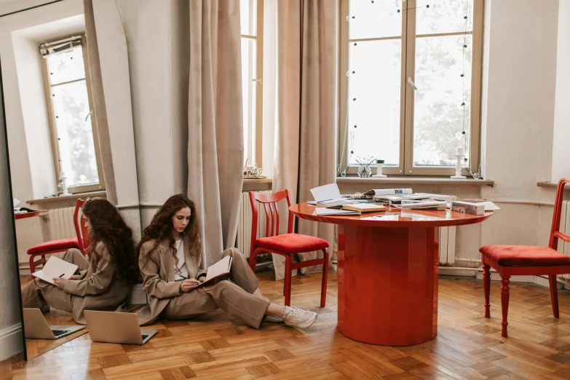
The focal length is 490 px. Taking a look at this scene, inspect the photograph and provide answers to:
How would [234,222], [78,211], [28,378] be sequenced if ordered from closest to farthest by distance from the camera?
[28,378] → [78,211] → [234,222]

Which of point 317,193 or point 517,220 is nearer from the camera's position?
point 317,193

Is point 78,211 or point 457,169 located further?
point 457,169

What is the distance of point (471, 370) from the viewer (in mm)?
2146

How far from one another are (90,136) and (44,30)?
21.3 inches

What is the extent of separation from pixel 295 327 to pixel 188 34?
195 centimetres

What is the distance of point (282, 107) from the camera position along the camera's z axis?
381cm

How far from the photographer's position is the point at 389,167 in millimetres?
4125

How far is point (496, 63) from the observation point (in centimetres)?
367

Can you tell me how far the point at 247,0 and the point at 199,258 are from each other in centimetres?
230

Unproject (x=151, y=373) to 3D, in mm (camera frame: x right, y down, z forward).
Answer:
(-576, 791, 2133)

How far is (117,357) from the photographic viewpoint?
2291 millimetres

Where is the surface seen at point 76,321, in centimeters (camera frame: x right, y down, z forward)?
(-107, 68, 254)

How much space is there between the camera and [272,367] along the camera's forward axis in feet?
7.20

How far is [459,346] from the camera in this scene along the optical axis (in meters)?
2.41

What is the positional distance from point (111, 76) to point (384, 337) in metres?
2.02

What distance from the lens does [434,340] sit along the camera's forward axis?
2.49 m

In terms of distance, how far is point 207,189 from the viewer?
3305 millimetres

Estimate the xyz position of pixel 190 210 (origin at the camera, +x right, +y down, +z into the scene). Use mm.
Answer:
(-541, 119, 2822)

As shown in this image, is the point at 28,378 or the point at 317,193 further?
the point at 317,193

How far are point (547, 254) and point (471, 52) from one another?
6.39 feet

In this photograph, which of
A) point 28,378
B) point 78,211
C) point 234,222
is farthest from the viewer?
point 234,222

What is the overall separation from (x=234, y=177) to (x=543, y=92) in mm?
2311
